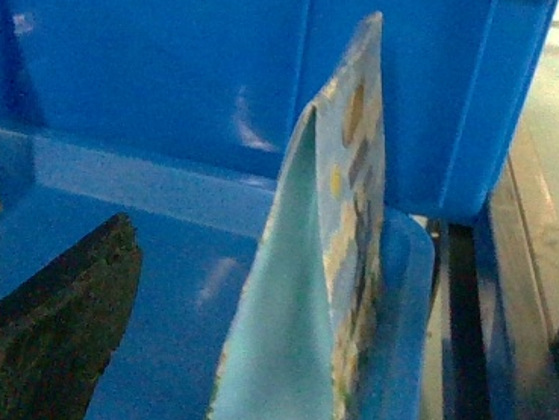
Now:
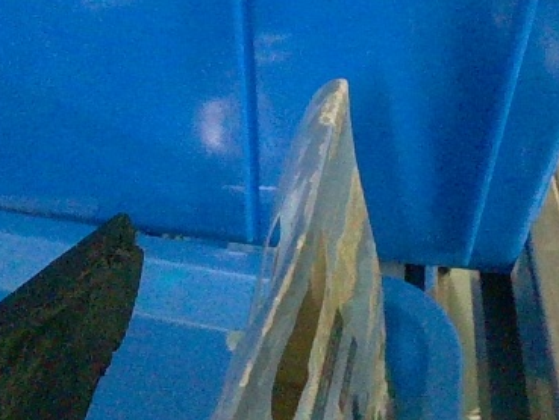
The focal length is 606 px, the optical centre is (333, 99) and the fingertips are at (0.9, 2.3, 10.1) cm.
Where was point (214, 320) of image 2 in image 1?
[244, 228]
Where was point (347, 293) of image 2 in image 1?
[371, 136]
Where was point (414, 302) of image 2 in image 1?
[401, 219]
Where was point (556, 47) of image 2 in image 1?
[510, 32]
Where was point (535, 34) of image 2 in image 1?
[496, 21]
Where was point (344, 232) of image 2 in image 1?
[374, 93]
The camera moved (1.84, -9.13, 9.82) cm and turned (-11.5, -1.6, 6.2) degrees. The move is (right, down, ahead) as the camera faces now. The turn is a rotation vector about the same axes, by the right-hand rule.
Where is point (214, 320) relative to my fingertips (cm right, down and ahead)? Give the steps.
Match in image 1: (244, 228)
Lens distortion: small
Corrected for the turn = (244, 228) rotated by (11.5, 1.6, -6.2) degrees = (271, 112)
Disparity in y = 112 - 320 = -208 px
Pixels from centre = 112 - 99 = 13 px
Depth = (focal length * move down - pixels from centre * move ahead) / disparity = (606 * (-9.13) - 13 * 9.82) / (-208) = (-5532.78 - 127.66) / (-208) = -5660.44 / (-208) = 27.2 cm
Right of the camera = (x - centre x) * depth / focal length = (214 - 333) * 27.2 / 606 = -5.3 cm
Down from the camera = (y - centre y) * depth / focal length = (320 - 99) * 27.2 / 606 = 9.9 cm
Offset = (right, down, depth) - fingertips = (-5.3, 9.9, 27.2) - (0.9, 2.3, 10.1) = (-6.2, 7.6, 17.1) cm
Would the fingertips close on that exact spot? no
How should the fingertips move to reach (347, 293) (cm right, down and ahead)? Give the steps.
Match in image 1: (371, 136)
Lens distortion: small
Corrected for the turn = (371, 136) rotated by (11.5, 1.6, -6.2) degrees = (386, 9)
Disparity in y = 9 - 293 = -284 px
Pixels from centre = 9 - 99 = -90 px
Depth = (focal length * move down - pixels from centre * move ahead) / disparity = (606 * (-9.13) - (-90) * 9.82) / (-284) = (-5532.78 - (-883.8)) / (-284) = -4648.98 / (-284) = 16.4 cm
Right of the camera = (x - centre x) * depth / focal length = (347 - 333) * 16.4 / 606 = 0.4 cm
Down from the camera = (y - centre y) * depth / focal length = (293 - 99) * 16.4 / 606 = 5.3 cm
Offset = (right, down, depth) - fingertips = (0.4, 5.3, 16.4) - (0.9, 2.3, 10.1) = (-0.5, 3.0, 6.3) cm
Would the fingertips close on that exact spot? no
